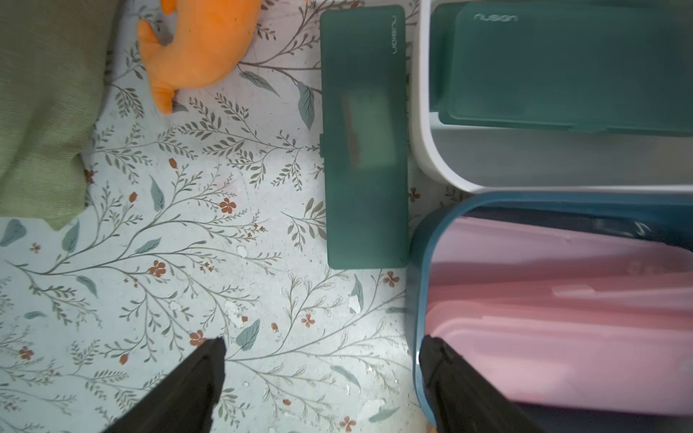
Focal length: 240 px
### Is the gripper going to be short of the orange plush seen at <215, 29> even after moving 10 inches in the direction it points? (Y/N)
N

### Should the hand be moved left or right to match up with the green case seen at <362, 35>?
right

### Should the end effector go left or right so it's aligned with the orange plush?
left

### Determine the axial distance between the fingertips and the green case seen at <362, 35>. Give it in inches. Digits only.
6.7

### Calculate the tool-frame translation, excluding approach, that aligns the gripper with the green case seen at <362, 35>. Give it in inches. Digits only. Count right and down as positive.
1.0, -4.7

